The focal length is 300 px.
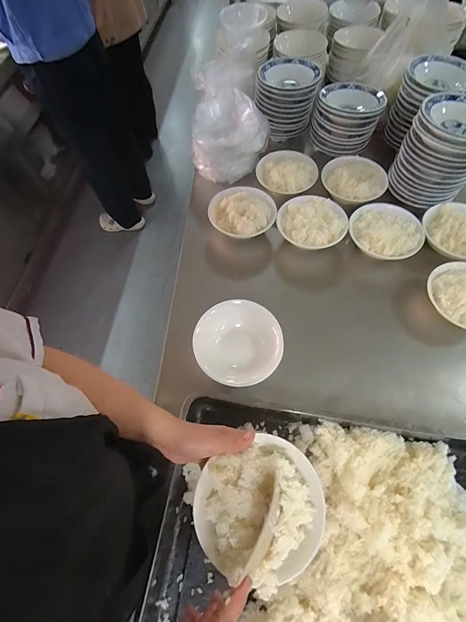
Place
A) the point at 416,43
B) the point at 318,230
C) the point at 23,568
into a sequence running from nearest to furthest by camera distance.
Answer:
1. the point at 23,568
2. the point at 318,230
3. the point at 416,43

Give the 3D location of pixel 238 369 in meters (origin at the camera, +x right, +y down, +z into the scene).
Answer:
(0.010, 0.114, 0.591)

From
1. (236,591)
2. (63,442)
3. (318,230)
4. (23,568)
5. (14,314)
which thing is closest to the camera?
(23,568)

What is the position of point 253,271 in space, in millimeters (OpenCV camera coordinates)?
(53, -102, 786)

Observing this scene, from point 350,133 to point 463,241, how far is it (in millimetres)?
445

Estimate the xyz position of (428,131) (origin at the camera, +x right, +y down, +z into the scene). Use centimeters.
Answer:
(46.3, -42.3, 71.8)

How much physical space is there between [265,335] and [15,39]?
4.599 feet

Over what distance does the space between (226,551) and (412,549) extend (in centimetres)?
27.4

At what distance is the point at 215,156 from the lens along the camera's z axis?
2.937ft

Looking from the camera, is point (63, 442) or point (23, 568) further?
point (63, 442)

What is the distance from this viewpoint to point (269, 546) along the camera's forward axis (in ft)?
1.22

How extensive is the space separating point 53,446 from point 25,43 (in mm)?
1489

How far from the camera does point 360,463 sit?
1.612 ft

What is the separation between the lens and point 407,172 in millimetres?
793

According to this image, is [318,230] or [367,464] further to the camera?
[318,230]

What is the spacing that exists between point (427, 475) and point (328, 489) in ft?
0.53

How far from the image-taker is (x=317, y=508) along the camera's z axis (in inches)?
16.01

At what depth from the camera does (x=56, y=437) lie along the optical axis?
0.26 m

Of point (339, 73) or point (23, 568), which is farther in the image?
point (339, 73)

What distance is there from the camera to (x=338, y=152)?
0.94 metres

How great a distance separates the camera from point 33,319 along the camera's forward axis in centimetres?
38.8

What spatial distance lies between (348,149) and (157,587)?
3.690 ft

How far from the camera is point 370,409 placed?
2.005ft
